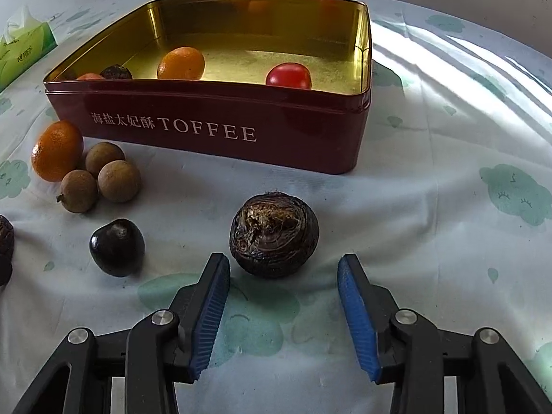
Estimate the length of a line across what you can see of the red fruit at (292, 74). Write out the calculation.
Real span ≈ 2.9 cm
Edge pixels: (268, 72), (311, 77)
Apparent span = sqrt((311 - 268)^2 + (77 - 72)^2) = 43 px
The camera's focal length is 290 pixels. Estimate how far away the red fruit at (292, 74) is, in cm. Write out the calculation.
Distance = focal length * real span / apparent span = 290 * 2.9 / 43 = 19.6 cm
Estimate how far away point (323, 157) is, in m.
0.15
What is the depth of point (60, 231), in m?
0.14
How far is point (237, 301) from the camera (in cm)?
11.9
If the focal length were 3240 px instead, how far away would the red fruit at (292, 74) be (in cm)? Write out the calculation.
Distance = focal length * real span / apparent span = 3240 * 2.9 / 43 = 218.5 cm
